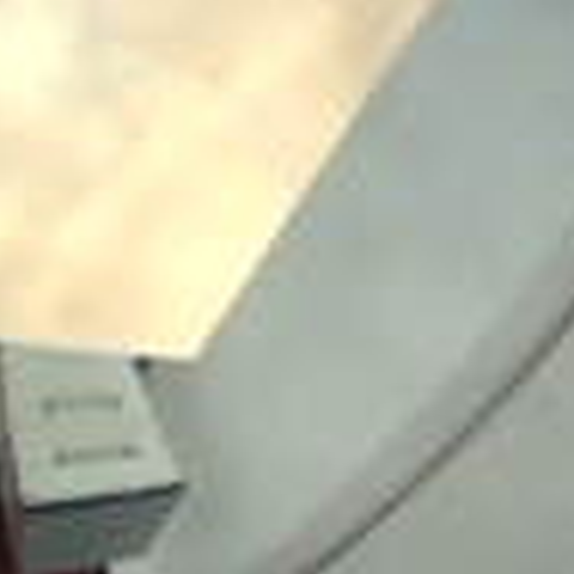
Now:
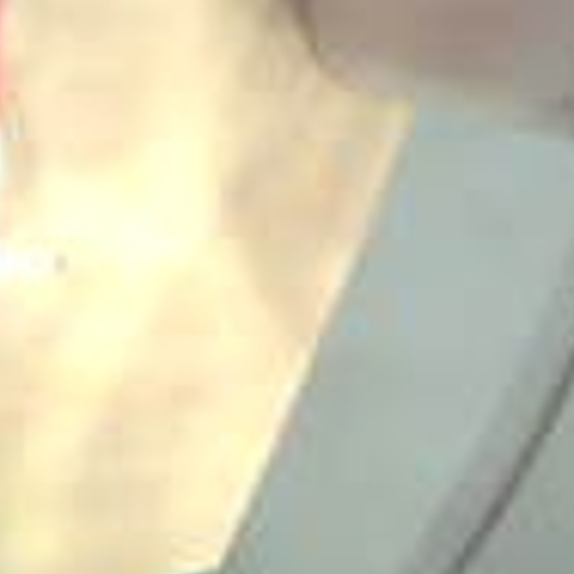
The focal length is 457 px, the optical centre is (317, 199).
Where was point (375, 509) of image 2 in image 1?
[369, 374]
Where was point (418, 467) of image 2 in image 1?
[426, 334]
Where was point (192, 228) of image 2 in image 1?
out of view
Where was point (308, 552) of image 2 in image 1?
[288, 410]
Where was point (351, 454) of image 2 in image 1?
[356, 311]
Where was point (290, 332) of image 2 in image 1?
[346, 52]
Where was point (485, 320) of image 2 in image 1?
[532, 188]
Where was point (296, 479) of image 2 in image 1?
[293, 330]
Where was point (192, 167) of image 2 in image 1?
out of view
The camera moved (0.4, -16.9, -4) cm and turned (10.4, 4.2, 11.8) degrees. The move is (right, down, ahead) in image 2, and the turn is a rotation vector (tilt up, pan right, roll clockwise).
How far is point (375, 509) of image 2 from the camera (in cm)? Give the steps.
Match in image 1: (369, 374)
Lens distortion: too large to triangulate
Estimated depth ≈ 80.8 cm
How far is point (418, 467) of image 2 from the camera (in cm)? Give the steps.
Match in image 1: (426, 334)
Lens distortion: too large to triangulate
Estimated depth ≈ 77.9 cm
